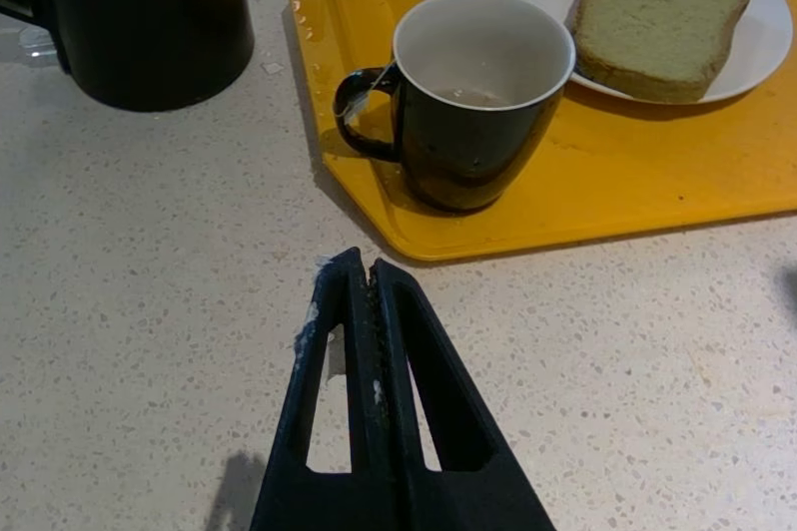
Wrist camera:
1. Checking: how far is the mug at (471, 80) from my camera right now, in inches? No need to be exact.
The mug at (471, 80) sits about 15 inches away.
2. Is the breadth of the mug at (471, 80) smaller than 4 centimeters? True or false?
False
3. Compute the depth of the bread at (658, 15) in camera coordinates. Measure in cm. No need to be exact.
Looks like 45 centimeters.
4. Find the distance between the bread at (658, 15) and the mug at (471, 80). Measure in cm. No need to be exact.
17 centimeters
